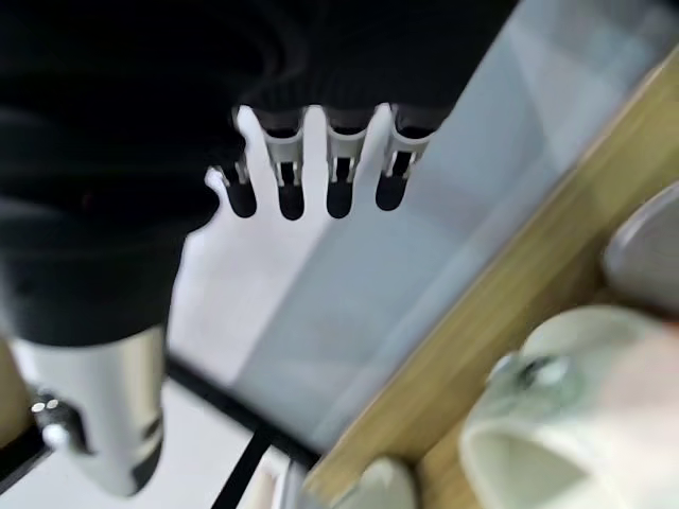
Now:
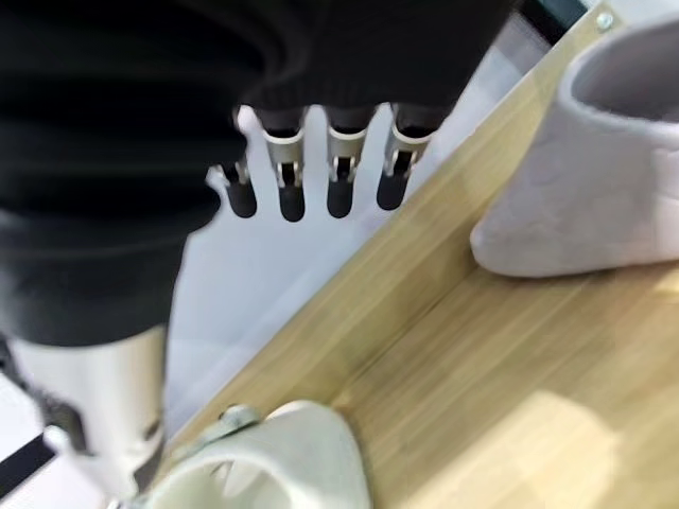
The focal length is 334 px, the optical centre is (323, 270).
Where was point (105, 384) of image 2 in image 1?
on the gripper
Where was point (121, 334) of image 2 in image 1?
on the gripper
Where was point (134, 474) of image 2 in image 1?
on the gripper
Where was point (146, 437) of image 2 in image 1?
on the gripper
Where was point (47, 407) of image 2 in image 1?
on the gripper
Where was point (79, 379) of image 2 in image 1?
on the gripper
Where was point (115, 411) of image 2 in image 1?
on the gripper
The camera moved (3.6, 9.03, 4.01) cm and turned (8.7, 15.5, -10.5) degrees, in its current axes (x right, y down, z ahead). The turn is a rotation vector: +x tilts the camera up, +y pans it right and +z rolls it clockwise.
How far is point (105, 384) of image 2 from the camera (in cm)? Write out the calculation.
In image 1: it moves with the camera, so can't triangulate
Estimated depth ~ 6.8 cm
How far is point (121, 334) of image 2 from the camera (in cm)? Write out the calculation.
In image 1: it moves with the camera, so can't triangulate
Estimated depth ~ 6.4 cm
